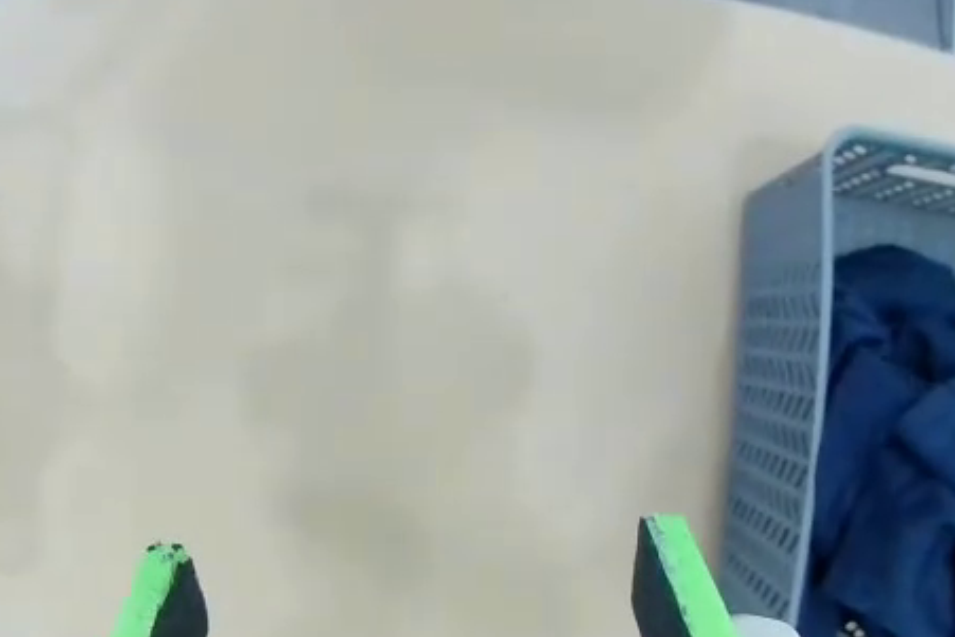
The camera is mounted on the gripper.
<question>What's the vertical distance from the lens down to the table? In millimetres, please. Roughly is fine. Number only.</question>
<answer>458</answer>
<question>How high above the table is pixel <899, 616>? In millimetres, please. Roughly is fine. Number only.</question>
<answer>156</answer>
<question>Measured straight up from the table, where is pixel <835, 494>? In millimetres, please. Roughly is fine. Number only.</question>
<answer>122</answer>
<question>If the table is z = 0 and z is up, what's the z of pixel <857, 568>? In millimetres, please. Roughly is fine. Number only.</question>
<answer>135</answer>
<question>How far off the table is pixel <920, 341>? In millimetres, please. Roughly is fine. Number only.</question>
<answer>58</answer>
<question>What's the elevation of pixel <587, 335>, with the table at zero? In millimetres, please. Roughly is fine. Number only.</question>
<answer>0</answer>
